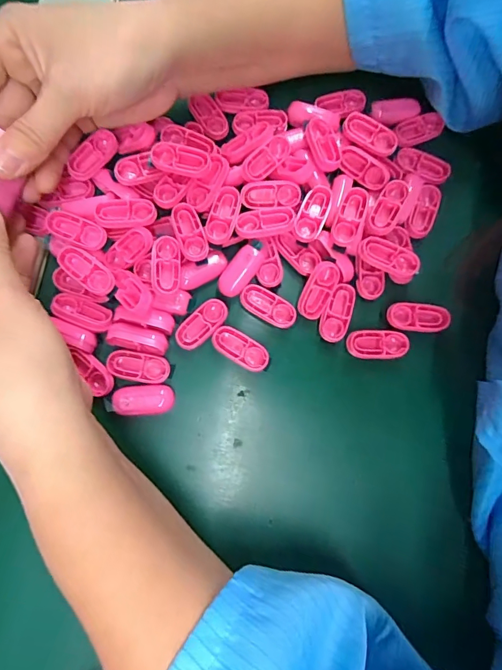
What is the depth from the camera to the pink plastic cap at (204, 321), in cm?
23.3
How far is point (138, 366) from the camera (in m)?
0.23
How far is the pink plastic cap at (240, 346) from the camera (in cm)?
23.3
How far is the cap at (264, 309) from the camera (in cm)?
23.7
